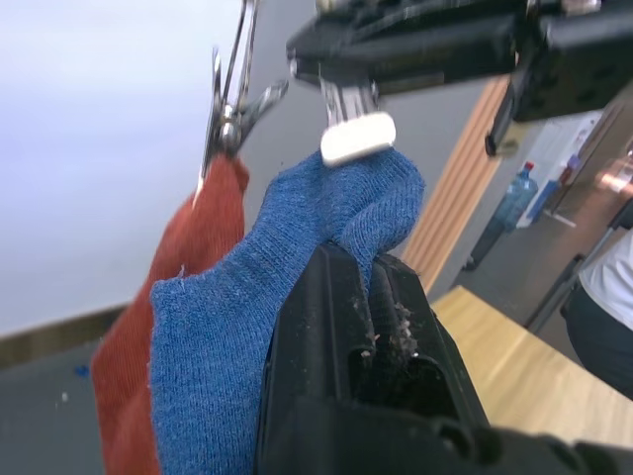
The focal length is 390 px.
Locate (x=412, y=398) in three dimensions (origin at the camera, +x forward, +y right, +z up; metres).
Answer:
(0.065, 0.016, -0.027)

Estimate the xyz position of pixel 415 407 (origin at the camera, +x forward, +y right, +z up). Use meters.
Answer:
(0.064, 0.016, -0.028)

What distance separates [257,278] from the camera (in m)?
0.102

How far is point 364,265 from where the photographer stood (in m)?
0.094

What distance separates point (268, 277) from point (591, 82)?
10.2cm

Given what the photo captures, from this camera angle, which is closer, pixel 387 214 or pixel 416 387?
pixel 416 387

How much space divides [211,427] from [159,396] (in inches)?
0.51

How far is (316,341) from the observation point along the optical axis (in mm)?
64

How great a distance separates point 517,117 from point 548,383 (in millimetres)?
466

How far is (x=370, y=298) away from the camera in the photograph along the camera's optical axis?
0.084 metres

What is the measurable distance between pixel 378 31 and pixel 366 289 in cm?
7.4

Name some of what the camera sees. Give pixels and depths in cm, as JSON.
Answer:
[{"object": "metal clip", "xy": [355, 128], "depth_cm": 11.2}]

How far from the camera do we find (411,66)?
0.367 feet

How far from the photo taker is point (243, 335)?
0.093m

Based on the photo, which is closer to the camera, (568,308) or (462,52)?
(462,52)

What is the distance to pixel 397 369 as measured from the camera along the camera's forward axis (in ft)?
0.213

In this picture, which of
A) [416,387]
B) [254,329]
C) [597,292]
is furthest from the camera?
[597,292]

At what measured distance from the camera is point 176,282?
0.099m
